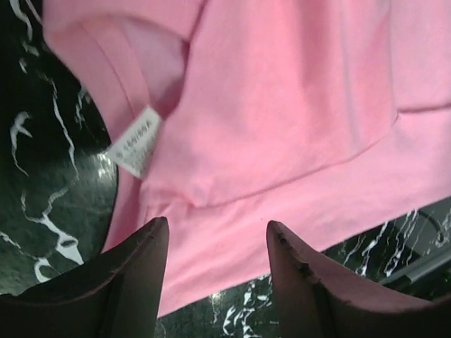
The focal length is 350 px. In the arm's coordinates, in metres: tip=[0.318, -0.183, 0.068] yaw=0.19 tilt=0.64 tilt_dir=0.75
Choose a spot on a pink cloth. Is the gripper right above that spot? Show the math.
Pink cloth: pixel (331, 95)
Going straight down, the gripper lands at: (170, 179)
Gap right in the picture ≈ 0.110 m
Gap up in the picture ≈ 0.028 m
Picture right, in the arm's axes = (cos(yaw), sin(yaw)) = (cos(0.19), sin(0.19)) = (0.982, 0.189)
Picture up, in the arm's axes = (-sin(yaw), cos(yaw)) = (-0.189, 0.982)
Move = gap right × picture right + gap up × picture up = 0.110 × (0.982, 0.189) + 0.028 × (-0.189, 0.982) = (0.103, 0.048) m
Target = tip + move = (0.318, -0.183) + (0.103, 0.048) = (0.421, -0.135) m
Length of the move = √(0.103² + 0.048²) = 0.114 m
Lined up (within 0.02 m)? 0.114 ≥ 0.02, so no
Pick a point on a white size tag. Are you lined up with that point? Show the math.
White size tag: pixel (131, 151)
Going straight down, the gripper lands at: (170, 179)
Gap right in the picture ≈ -0.018 m
Gap up in the picture ≈ 0.020 m
Picture right, in the arm's axes = (cos(yaw), sin(yaw)) = (cos(0.19), sin(0.19)) = (0.982, 0.189)
Picture up, in the arm's axes = (-sin(yaw), cos(yaw)) = (-0.189, 0.982)
Move = gap right × picture right + gap up × picture up = -0.018 × (0.982, 0.189) + 0.020 × (-0.189, 0.982) = (-0.021, 0.016) m
Target = tip + move = (0.318, -0.183) + (-0.021, 0.016) = (0.297, -0.167) m
Length of the move = √((-0.021)² + 0.016²) = 0.026 m
Lined up (within 0.02 m)? 0.026 ≥ 0.02, so no
